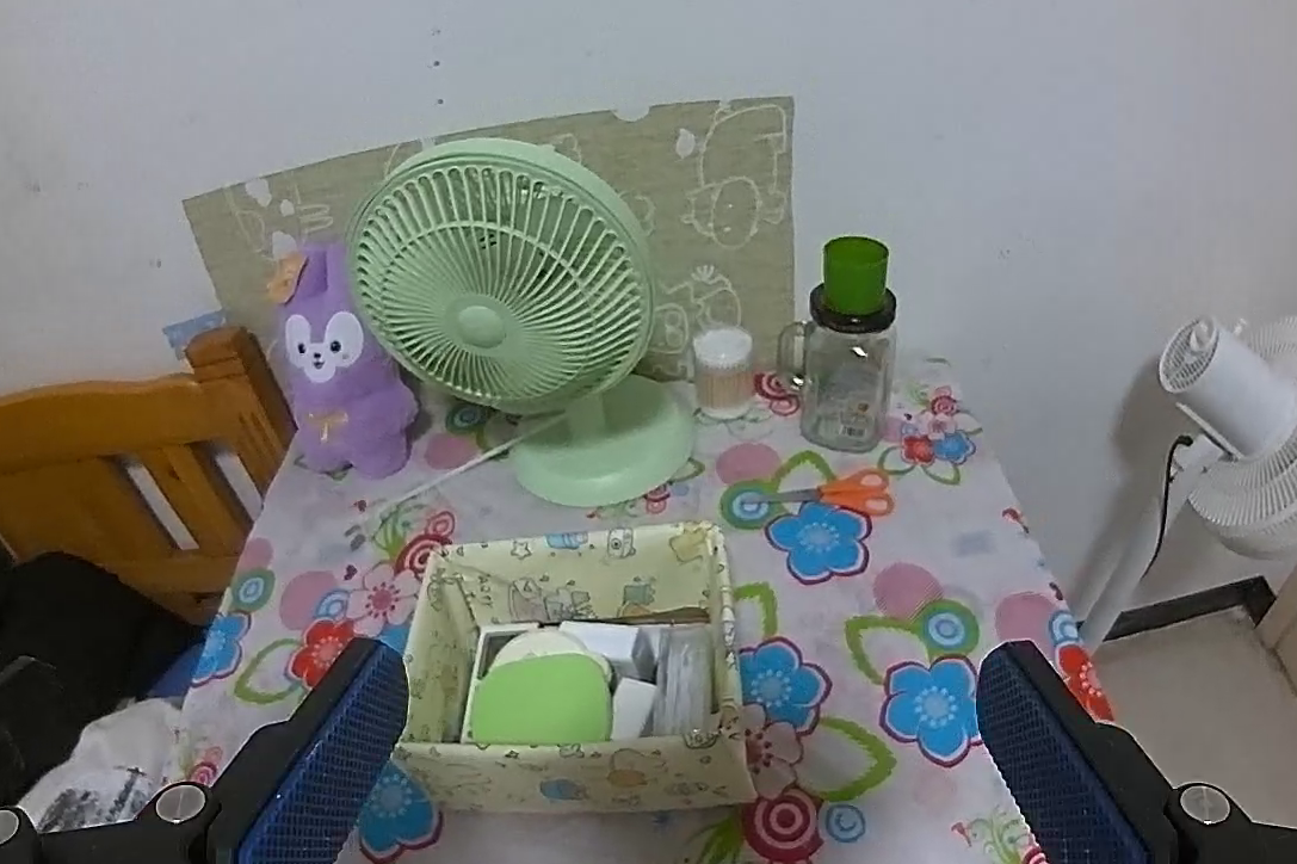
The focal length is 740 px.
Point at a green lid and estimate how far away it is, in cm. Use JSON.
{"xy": [851, 259], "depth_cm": 55.2}
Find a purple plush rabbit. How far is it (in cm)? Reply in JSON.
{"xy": [353, 405], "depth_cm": 63.9}
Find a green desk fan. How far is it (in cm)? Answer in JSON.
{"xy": [500, 270], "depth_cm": 43.5}
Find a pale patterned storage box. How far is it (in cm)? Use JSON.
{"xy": [632, 572], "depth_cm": 48.6}
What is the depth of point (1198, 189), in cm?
65.0
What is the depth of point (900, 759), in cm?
43.3
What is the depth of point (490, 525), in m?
0.625
